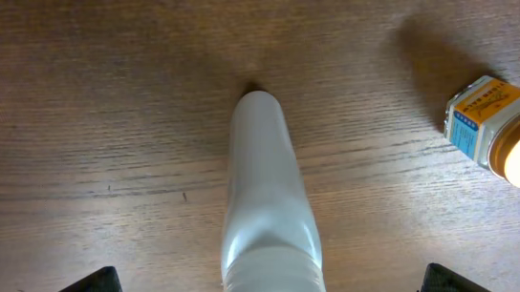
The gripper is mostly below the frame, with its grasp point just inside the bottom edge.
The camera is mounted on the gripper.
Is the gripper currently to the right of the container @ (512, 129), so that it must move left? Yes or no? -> no
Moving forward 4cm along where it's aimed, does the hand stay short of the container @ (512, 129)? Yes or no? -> yes
